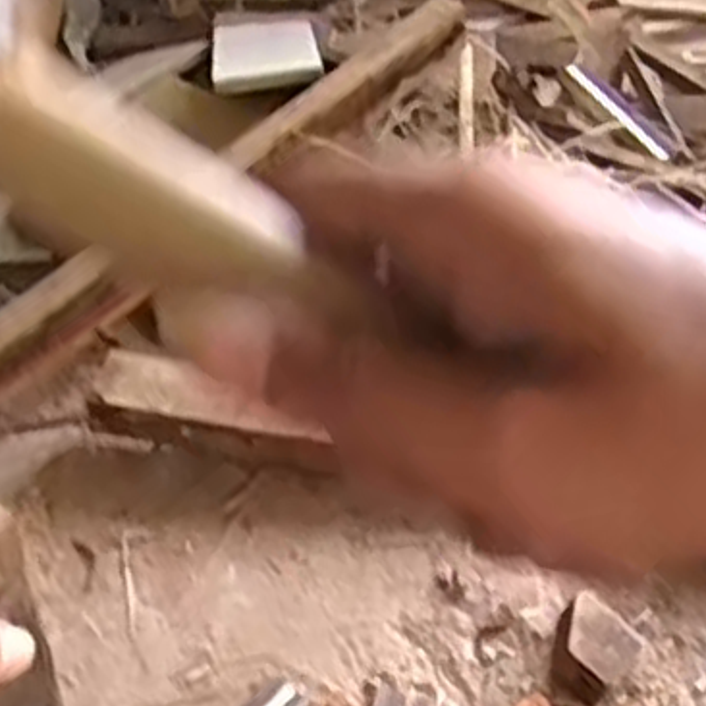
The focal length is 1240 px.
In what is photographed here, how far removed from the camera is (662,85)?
149.7 cm

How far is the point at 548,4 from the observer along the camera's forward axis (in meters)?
1.663

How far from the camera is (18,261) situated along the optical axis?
1302 millimetres

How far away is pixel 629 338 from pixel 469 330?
3.2 cm

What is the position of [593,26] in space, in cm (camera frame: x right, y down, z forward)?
(31.1, -42.4, 157.5)

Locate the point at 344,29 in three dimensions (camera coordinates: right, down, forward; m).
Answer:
(-0.008, -0.405, 1.561)

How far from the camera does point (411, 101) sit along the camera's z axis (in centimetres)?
135.0

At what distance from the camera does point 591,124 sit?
1405mm

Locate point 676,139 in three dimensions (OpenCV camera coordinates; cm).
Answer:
(38.0, -25.1, 142.0)

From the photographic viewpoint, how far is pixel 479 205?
213 millimetres

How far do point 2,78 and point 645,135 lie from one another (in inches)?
49.97

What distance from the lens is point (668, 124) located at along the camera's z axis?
144.0 centimetres

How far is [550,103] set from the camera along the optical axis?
1.390 meters

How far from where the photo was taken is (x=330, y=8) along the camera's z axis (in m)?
1.596
